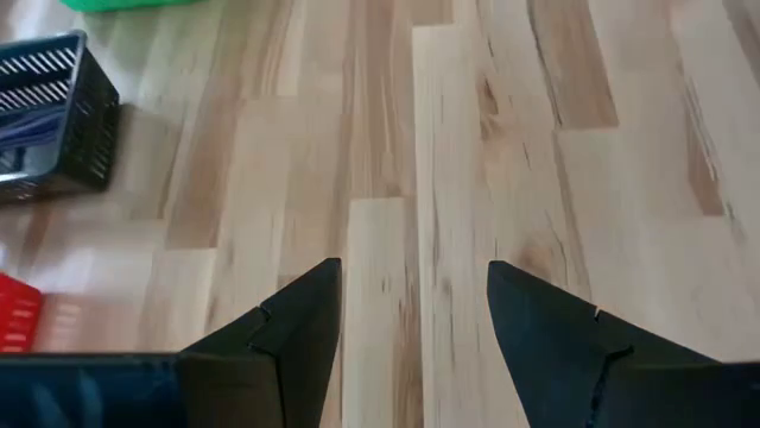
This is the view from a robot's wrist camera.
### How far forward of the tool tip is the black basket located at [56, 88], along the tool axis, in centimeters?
approx. 21.5 cm

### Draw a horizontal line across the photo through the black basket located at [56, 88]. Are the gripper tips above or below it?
below

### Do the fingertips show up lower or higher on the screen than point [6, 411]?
higher

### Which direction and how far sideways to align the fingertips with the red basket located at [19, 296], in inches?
left 9.2 in

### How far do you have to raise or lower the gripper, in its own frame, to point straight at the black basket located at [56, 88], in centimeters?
up 4.9 cm

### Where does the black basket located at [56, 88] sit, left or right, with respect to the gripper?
left

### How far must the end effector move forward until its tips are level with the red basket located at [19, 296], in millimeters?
approx. 105 mm

